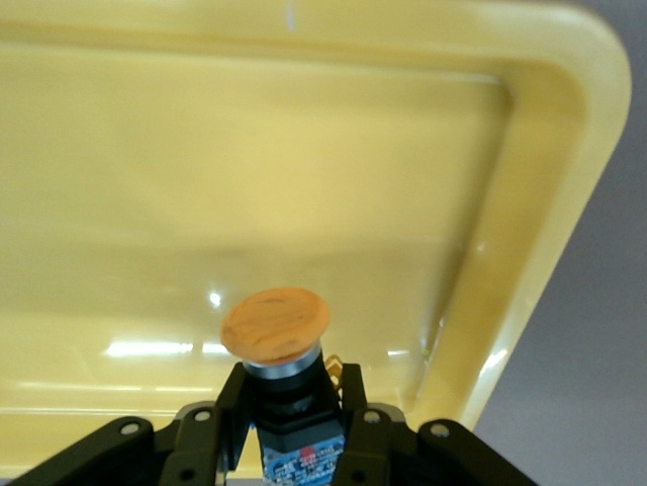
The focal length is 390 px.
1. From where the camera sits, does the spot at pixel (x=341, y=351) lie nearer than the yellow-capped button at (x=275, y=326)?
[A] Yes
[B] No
B
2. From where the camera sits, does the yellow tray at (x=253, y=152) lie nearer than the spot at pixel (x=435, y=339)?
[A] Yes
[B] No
A
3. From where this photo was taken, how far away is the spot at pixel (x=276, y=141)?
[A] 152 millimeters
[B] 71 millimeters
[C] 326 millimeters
A
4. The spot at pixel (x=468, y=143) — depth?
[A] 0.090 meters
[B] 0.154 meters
B
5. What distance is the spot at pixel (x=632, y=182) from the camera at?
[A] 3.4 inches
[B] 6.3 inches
B
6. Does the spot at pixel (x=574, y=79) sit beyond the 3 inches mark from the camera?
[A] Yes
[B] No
A
